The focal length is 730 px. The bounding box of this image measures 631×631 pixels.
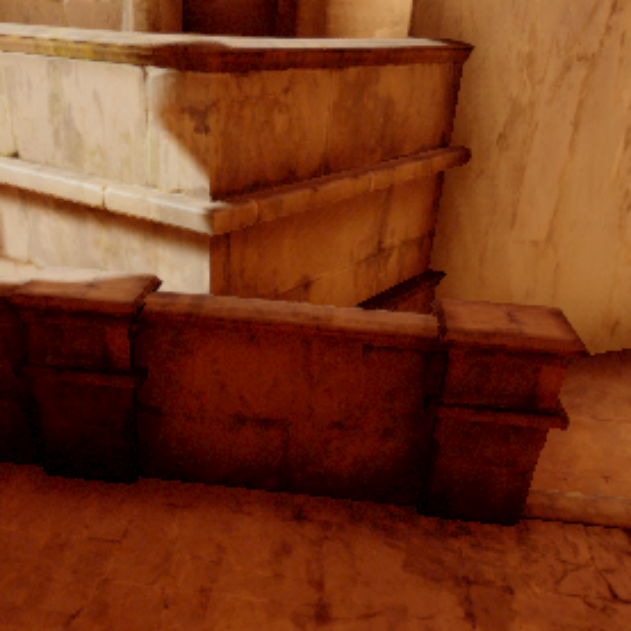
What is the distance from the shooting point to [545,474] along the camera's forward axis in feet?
22.8

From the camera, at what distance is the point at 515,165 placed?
26.8 ft

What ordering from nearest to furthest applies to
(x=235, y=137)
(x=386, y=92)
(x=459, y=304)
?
1. (x=459, y=304)
2. (x=235, y=137)
3. (x=386, y=92)

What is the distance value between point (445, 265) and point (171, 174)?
408 centimetres

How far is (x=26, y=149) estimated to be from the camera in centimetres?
583

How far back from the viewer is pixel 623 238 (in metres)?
8.73

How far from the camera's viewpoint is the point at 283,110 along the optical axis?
5.41 m

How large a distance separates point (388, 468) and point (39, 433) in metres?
2.17

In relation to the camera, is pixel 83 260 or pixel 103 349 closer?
pixel 103 349

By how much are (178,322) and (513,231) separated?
17.2 feet

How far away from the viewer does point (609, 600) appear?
3.80 meters

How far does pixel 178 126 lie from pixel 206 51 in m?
0.52

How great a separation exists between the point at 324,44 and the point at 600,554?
153 inches

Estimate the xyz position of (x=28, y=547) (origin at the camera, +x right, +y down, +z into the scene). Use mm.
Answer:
(-1590, 1281, 3732)

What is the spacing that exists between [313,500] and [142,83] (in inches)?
114

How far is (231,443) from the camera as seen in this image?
4.38m

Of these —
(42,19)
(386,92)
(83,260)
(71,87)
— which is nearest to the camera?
(71,87)

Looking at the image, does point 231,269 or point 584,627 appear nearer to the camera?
point 584,627

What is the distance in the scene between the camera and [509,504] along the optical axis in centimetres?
431

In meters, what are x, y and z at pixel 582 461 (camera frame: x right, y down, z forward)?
(2.54, 1.46, 7.15)

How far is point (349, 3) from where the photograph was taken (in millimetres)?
7238

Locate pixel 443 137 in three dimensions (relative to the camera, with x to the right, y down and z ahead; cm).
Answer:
(119, -162, 775)

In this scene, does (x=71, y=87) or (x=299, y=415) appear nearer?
(x=299, y=415)
